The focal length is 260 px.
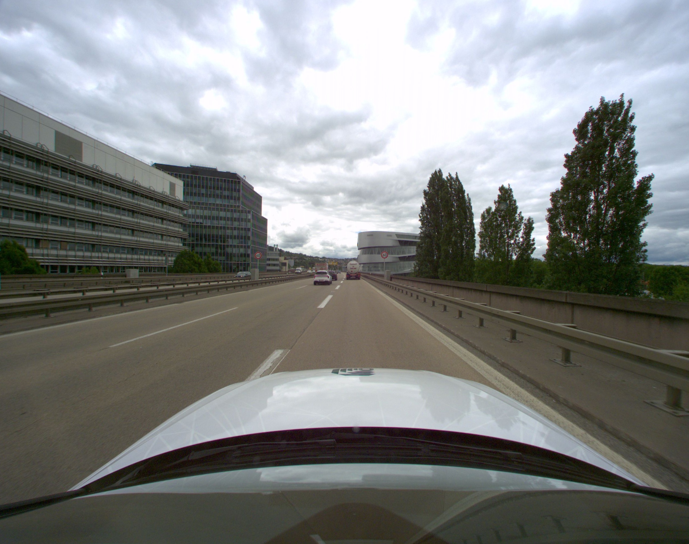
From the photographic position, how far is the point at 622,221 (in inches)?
599

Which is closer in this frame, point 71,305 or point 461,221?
point 71,305

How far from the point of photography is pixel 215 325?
7.51 metres

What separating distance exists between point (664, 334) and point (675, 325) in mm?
205

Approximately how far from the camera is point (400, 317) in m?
8.65

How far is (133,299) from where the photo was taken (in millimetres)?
12500

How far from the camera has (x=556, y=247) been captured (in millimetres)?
17079

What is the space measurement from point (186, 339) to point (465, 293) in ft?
29.9

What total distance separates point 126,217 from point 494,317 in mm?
76410

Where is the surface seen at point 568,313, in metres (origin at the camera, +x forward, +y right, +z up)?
(5.16, 4.38, -0.84)

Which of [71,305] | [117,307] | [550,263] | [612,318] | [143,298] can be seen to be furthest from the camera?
[550,263]

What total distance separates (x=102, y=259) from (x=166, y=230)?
18.1 meters

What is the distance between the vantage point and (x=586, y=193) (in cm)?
1584

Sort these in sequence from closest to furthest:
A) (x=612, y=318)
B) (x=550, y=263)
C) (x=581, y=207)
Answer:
(x=612, y=318), (x=581, y=207), (x=550, y=263)

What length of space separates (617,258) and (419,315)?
49.2 ft

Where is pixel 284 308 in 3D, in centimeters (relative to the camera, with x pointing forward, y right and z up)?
(1108, -280, -160)

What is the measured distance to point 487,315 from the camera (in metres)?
5.68

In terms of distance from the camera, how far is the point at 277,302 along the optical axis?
12.9 meters

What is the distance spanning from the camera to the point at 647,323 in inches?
148

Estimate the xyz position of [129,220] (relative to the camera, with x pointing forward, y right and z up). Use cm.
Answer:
(5888, -5026, 1126)

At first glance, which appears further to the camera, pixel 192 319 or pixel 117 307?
pixel 117 307

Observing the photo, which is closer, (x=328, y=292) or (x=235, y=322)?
(x=235, y=322)

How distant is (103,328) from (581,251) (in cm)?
2628
